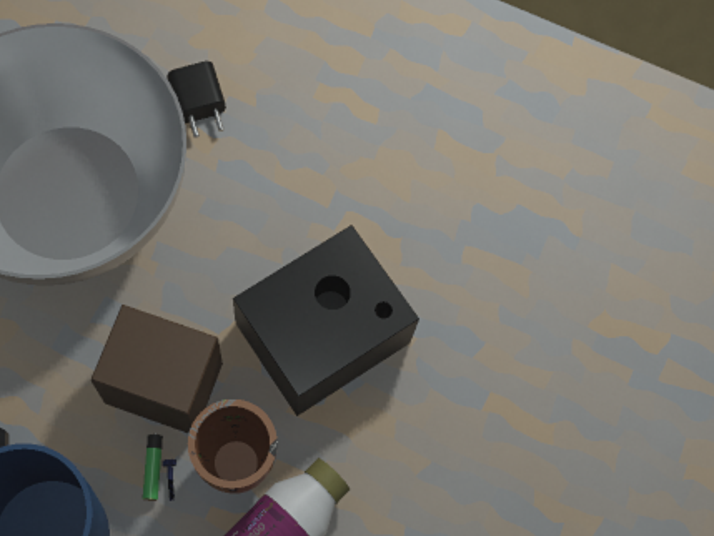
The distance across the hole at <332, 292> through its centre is 2.4 cm.
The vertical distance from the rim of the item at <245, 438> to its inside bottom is 7.3 cm.
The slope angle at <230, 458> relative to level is 0°.
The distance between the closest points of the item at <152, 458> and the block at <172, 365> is 0.8 cm.
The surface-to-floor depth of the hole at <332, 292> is 3.6 cm.
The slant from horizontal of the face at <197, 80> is 0°.
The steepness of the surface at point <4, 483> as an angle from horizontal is 88°.
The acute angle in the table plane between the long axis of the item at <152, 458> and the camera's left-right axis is 88°.
